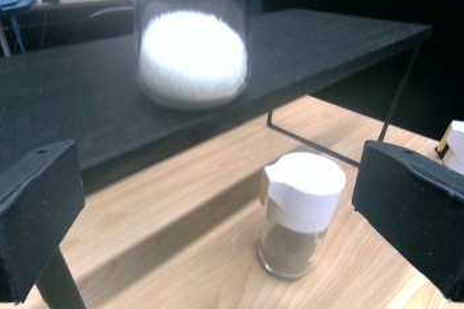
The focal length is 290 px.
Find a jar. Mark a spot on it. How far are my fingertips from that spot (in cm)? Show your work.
Where the fingertips would meet: pixel (220, 166), depth: about 11.2 cm
Jar: pixel (191, 21), depth: about 13.0 cm
Ahead = object depth - fingertip depth = 13.0 - 11.2 = 1.8 cm
Right of the fingertips: about -1.1 cm
Down from the fingertips: about -6.4 cm
Distance = sqrt(ahead^2 + right^2 + down^2) = sqrt(1.8^2 + (-1.1)^2 + (-6.4)^2) = 6.7 cm
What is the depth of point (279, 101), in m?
0.185
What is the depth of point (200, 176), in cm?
38.7
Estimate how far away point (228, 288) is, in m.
0.254
